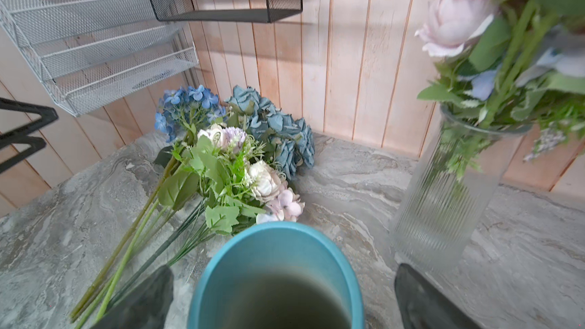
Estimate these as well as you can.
Looking at this photo, which side of the blue vase @ (274, 246) holds the thick green stem @ (128, 253), left or right?
(a) left
(b) right
=> (a)
For someone standing behind the camera and facing the same way, is the blue vase @ (274, 246) to their left or right of the thick green stem @ (128, 253)?
(a) right
(b) left
=> (a)
A helper must lay a rope straight from the camera to one object. Which requires the longest rope, the thick green stem @ (128, 253) or the blue vase @ (274, 246)?
(a) the thick green stem
(b) the blue vase
=> (a)
Which of the blue vase @ (274, 246) or the thick green stem @ (128, 253) could the wrist camera touch with a shorter straight move?
(a) the blue vase
(b) the thick green stem
=> (a)
